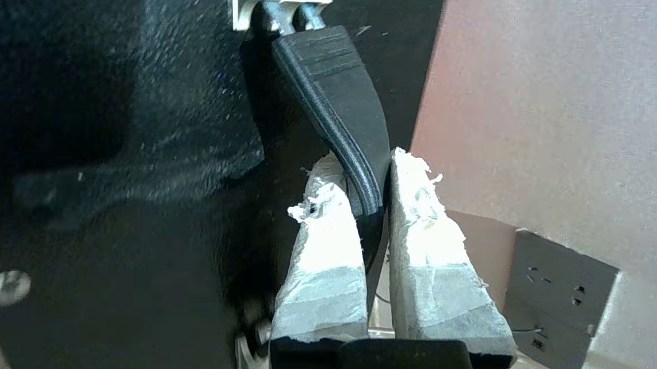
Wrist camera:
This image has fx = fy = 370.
Between the surface at (86, 174) and the surface at (590, 5), which is nearer the lens? Answer: surface at (86, 174)
Tell me if the surface at (640, 192) is beyond 400 millimeters from the camera. Write 1 for yes and 0 for no. Answer: 0
The surface at (649, 12) and the surface at (240, 248): which of them is farther from the lens? Answer: surface at (649, 12)
Tell me how far into the scene the surface at (653, 100) sits, measured from the camera. [millimetres] Answer: 225
What's the distance between the surface at (590, 5) and the surface at (516, 118) in millimetres? Answer: 94
Let me check the distance from the surface at (653, 100) to the surface at (86, 174). [millimetres] Answer: 299
Estimate depth: the surface at (516, 118). [millimetres] Answer: 302
